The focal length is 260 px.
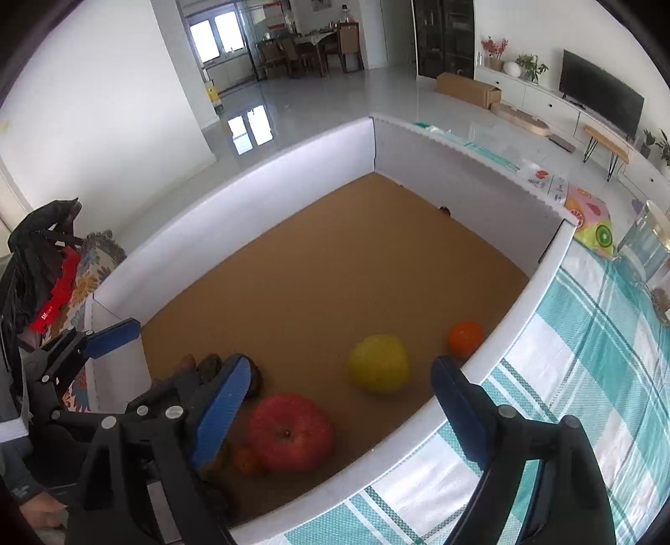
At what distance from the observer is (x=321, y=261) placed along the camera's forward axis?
29.0 centimetres

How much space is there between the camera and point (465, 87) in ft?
5.442

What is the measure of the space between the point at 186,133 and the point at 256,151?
0.565 metres

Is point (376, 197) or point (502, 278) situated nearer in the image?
point (502, 278)

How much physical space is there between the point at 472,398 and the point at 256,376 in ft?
0.639

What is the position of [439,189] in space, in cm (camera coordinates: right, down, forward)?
(12.8, -12.6, 29.4)

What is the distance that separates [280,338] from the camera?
24.8cm

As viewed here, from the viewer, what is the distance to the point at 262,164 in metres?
0.264

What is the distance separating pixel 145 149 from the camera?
1113 mm

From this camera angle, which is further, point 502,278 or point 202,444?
point 502,278

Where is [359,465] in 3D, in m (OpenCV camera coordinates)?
(0.010, 0.088, 0.106)

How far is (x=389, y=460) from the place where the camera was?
0.105 m

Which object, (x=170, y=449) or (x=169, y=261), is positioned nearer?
(x=170, y=449)

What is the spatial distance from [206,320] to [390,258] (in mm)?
222

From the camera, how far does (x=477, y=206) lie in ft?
0.846

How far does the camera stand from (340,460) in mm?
180

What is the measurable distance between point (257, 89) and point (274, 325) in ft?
14.698

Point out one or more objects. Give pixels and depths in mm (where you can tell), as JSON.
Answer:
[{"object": "checked cloth", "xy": [595, 356]}, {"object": "small orange", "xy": [465, 336], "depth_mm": 197}, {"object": "red apple", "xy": [289, 432], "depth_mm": 154}, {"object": "yellow round fruit", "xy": [379, 363], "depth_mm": 183}]
